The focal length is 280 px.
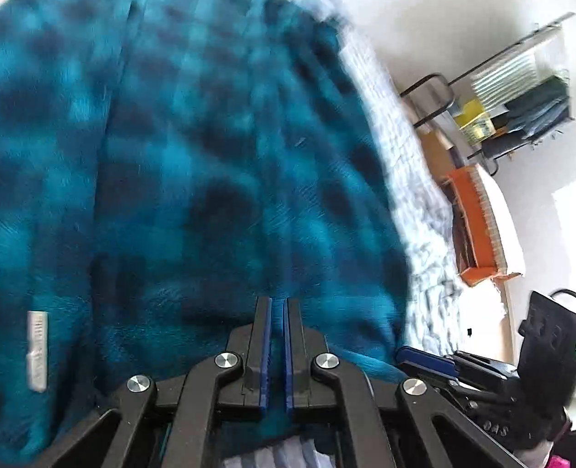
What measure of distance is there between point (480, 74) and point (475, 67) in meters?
0.07

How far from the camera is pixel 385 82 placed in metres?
0.57

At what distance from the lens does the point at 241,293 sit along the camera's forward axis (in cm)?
15.1

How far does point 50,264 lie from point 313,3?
83.1 cm

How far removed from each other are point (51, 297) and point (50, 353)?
25mm

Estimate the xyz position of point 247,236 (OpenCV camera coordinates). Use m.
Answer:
(-0.024, 0.002, 0.166)

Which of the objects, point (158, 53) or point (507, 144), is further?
point (507, 144)

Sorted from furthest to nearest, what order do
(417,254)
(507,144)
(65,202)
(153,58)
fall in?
(507,144), (417,254), (153,58), (65,202)

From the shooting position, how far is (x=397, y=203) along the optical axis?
33.6 centimetres

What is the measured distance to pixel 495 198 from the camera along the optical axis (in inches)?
62.04

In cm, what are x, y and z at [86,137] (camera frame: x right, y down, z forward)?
(-10.8, -5.2, 11.7)

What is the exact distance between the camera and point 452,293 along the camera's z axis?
1.217 ft

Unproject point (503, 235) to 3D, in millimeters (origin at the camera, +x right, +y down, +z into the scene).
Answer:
(1400, 10, 1430)

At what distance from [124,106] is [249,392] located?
16.5 centimetres

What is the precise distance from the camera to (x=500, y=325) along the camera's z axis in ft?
6.75

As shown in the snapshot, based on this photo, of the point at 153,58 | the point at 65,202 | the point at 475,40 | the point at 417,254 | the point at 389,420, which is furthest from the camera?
the point at 475,40

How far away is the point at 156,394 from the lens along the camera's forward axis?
6.8 centimetres

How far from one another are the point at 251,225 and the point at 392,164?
28.3cm

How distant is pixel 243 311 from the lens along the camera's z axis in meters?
0.15

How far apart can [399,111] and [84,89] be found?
1.855 feet

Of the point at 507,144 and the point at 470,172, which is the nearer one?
the point at 470,172

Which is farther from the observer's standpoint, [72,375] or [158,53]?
[158,53]

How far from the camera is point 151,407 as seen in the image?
2.49 inches
